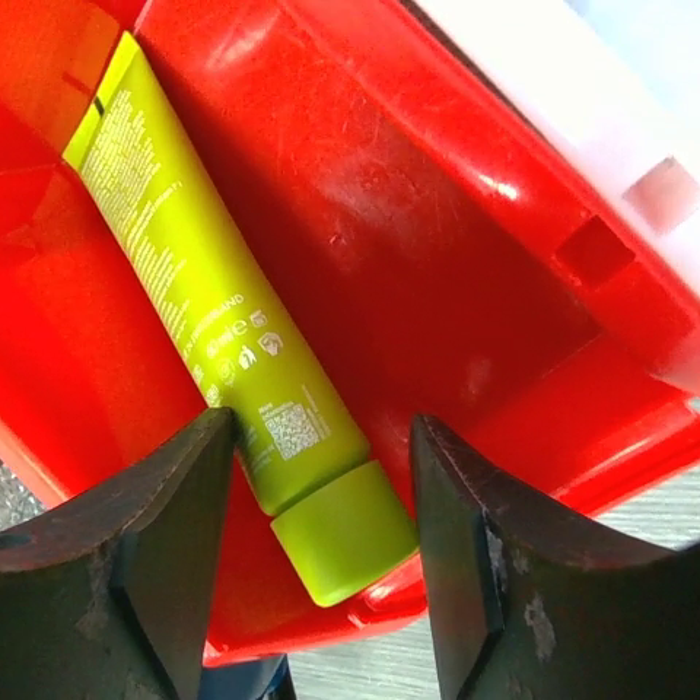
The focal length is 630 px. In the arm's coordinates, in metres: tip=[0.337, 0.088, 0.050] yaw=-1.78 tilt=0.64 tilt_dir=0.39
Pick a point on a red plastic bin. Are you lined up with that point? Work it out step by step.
Red plastic bin: pixel (492, 309)
Where the gripper would land if it went straight down: (317, 423)
Offset right in the picture ≈ 0.032 m
Offset up in the picture ≈ 0.021 m
Picture right, in the arm's axes = (cos(yaw), sin(yaw)) = (cos(-1.78), sin(-1.78)) = (-0.208, -0.978)
Picture up, in the arm's axes = (-sin(yaw), cos(yaw)) = (0.978, -0.208)
Move = offset right × picture right + offset up × picture up = 0.032 × (-0.208, -0.978) + 0.021 × (0.978, -0.208) = (0.014, -0.036) m
Goal = tip + move = (0.337, 0.088) + (0.014, -0.036) = (0.351, 0.052) m
Distance to move = √(0.014² + (-0.036)²) = 0.039 m
Lined up (within 0.02 m)? 0.039 ≥ 0.02, so no
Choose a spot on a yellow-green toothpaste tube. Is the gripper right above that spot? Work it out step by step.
Yellow-green toothpaste tube: pixel (341, 524)
Where the gripper would land if it went straight down: (317, 423)
Offset right in the picture ≈ 0.013 m
Offset up in the picture ≈ -0.013 m
Picture right, in the arm's axes = (cos(yaw), sin(yaw)) = (cos(-1.78), sin(-1.78)) = (-0.208, -0.978)
Picture up, in the arm's axes = (-sin(yaw), cos(yaw)) = (0.978, -0.208)
Move = offset right × picture right + offset up × picture up = 0.013 × (-0.208, -0.978) + (-0.013) × (0.978, -0.208) = (-0.015, -0.010) m
Goal = tip + move = (0.337, 0.088) + (-0.015, -0.010) = (0.322, 0.078) m
Distance to move = √((-0.015)² + (-0.010)²) = 0.018 m
Lined up (within 0.02 m)? 0.018 < 0.02, so yes
